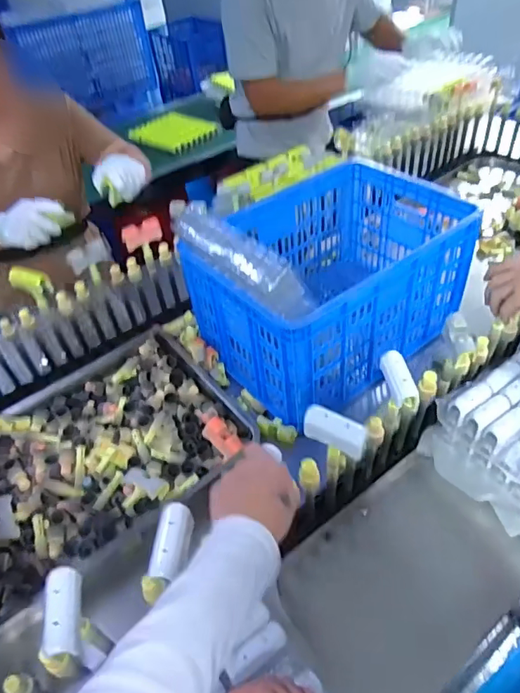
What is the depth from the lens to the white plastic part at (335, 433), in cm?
58.8
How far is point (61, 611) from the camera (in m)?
0.458
